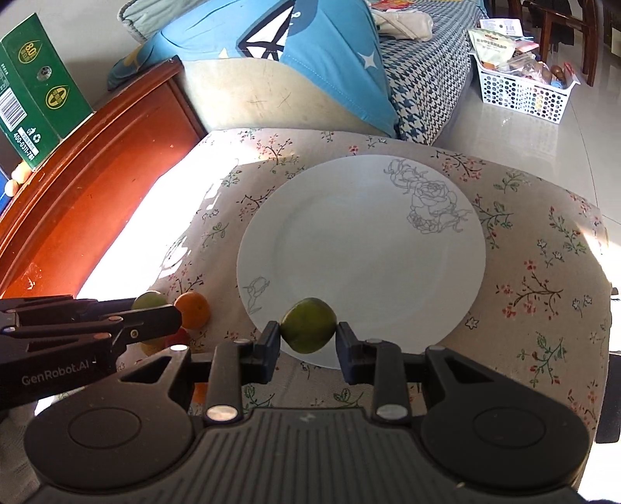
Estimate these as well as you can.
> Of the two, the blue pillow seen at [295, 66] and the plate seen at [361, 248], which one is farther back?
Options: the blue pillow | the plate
the blue pillow
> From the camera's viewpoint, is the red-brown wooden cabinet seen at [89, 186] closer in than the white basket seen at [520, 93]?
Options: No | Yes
Yes
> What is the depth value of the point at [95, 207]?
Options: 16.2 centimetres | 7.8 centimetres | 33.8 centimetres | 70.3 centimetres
33.8 centimetres
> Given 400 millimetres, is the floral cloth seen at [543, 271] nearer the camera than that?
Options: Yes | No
Yes
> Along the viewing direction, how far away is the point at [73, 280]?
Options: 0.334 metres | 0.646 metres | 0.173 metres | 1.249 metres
0.334 metres
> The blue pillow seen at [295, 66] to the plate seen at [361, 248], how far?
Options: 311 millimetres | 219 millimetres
219 millimetres
